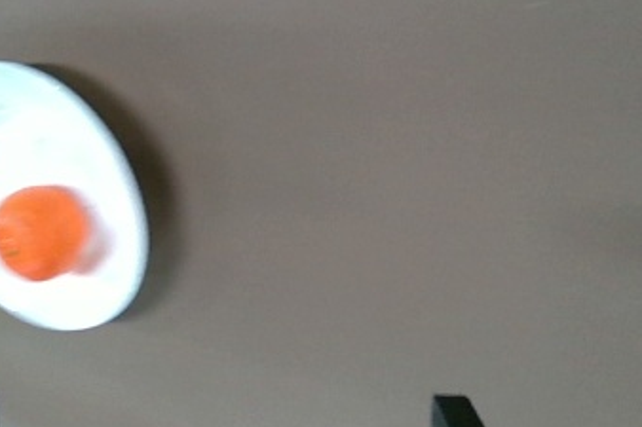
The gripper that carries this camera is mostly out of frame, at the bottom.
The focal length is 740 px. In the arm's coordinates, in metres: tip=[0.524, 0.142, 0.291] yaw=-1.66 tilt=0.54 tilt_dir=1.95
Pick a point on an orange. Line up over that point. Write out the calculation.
Orange: at (42, 221)
Where the gripper would land: (496, 86)
Offset right in the image ≈ -0.314 m
Offset up in the image ≈ -0.131 m
Image right, in the arm's axes = (cos(yaw), sin(yaw)) = (cos(-1.66), sin(-1.66)) = (-0.089, -0.996)
Image up, in the arm's axes = (-sin(yaw), cos(yaw)) = (0.996, -0.089)
Move = offset right · image right + offset up · image up = -0.314 · (-0.089, -0.996) + (-0.131) · (0.996, -0.089) = (-0.103, 0.324) m
Goal = tip + move = (0.524, 0.142) + (-0.103, 0.324) = (0.421, 0.466) m
Distance to move = √((-0.103)² + 0.324²) = 0.340 m
Already lined up (within 0.02 m)? 0.340 ≥ 0.02, so no
